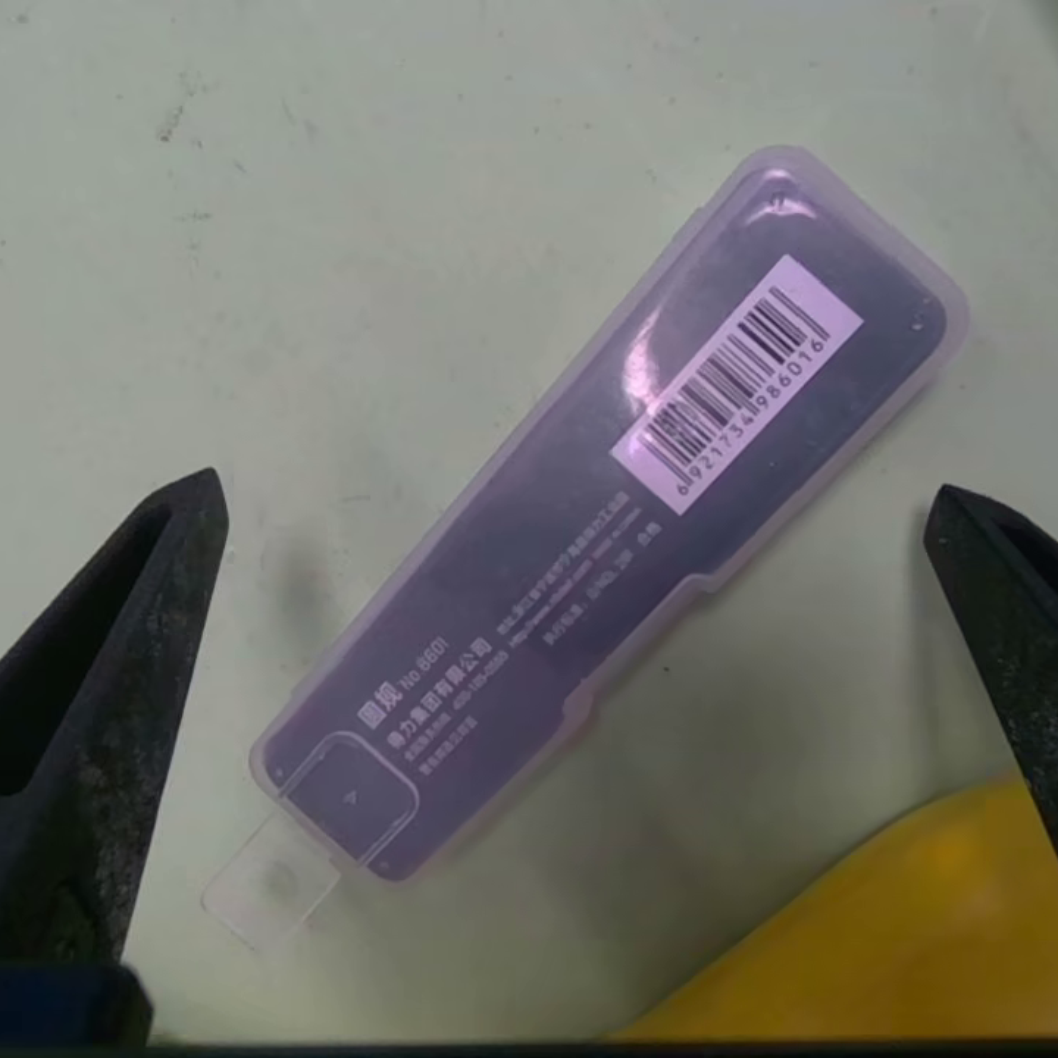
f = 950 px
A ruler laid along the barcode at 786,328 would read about 34 mm.
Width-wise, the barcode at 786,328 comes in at 12 mm.
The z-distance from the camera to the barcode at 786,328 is 119 mm.
